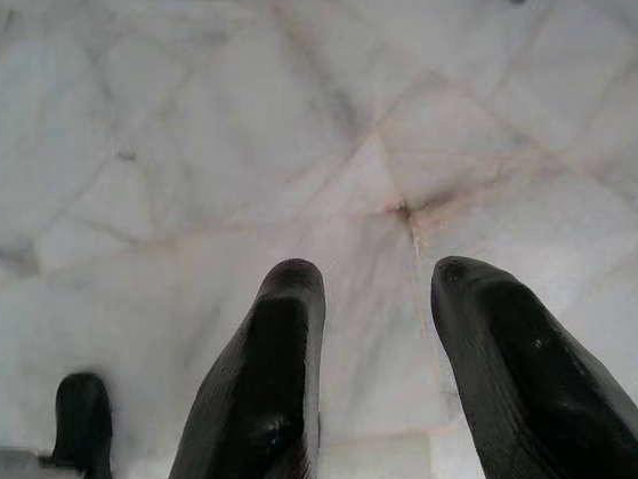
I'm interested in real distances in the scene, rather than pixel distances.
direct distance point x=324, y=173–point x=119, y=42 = 481 millimetres.
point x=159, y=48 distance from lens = 859 millimetres.
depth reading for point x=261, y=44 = 836 millimetres.
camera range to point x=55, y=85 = 862 millimetres.
